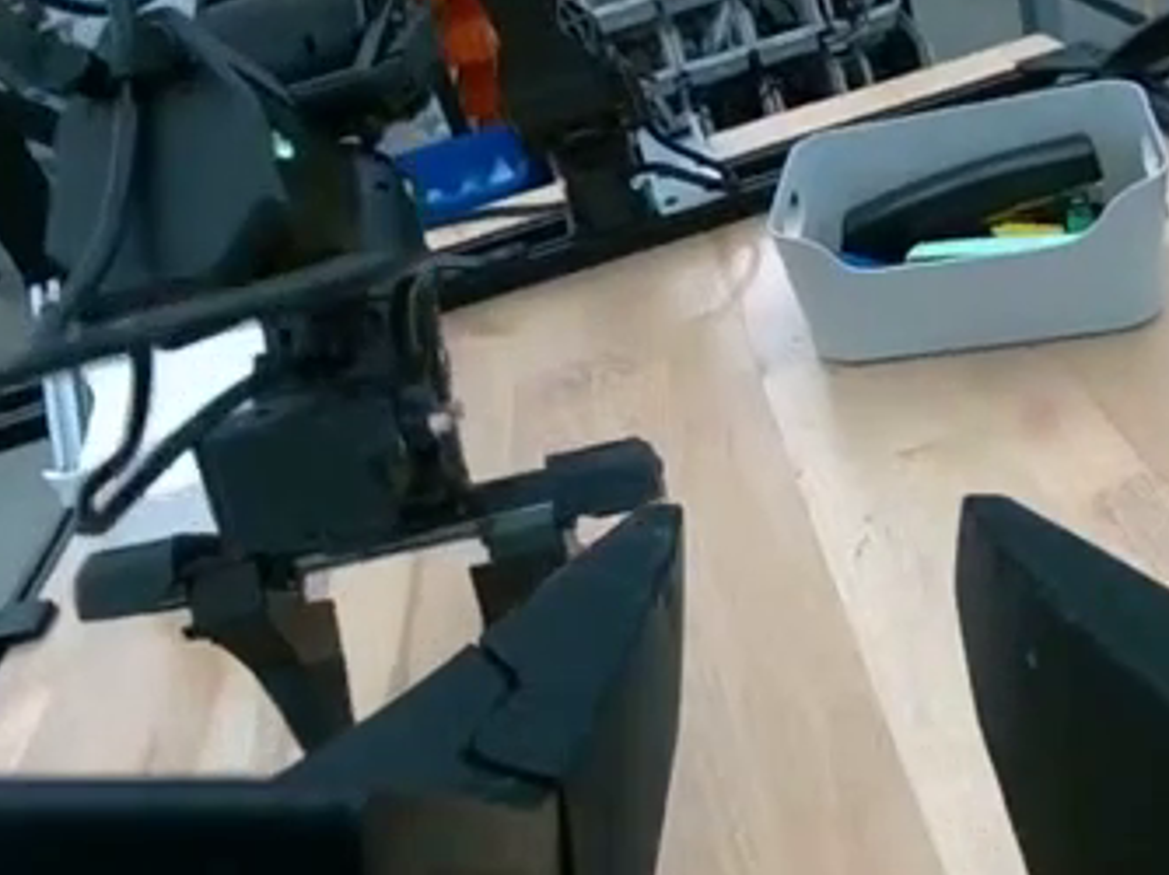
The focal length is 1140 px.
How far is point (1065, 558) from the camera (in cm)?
8.9
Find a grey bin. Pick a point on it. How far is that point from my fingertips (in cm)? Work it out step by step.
Where the fingertips would meet: pixel (818, 540), depth ~ 10.9 cm
Grey bin: pixel (1079, 288), depth ~ 54.7 cm
Ahead = object depth - fingertip depth = 54.7 - 10.9 = 43.8 cm
Right of the fingertips ~ 16.9 cm
Down from the fingertips ~ -4.7 cm
Straight-line distance = sqrt(ahead**2 + right**2 + down**2) = sqrt(43.8**2 + 16.9**2 + (-4.7)**2) = 47.2 cm
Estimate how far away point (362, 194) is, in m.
0.333
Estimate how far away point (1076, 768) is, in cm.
7.9
